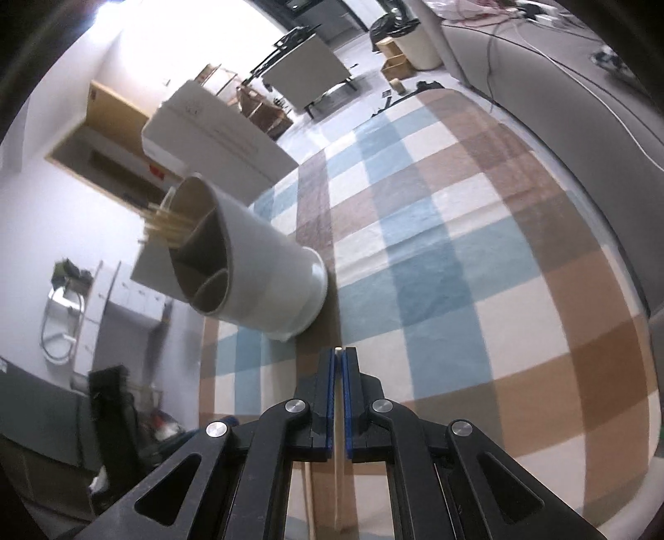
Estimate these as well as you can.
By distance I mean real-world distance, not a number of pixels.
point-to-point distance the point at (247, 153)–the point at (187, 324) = 110.6cm
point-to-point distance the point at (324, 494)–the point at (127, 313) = 202.3cm
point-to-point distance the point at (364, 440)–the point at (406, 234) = 21.3cm
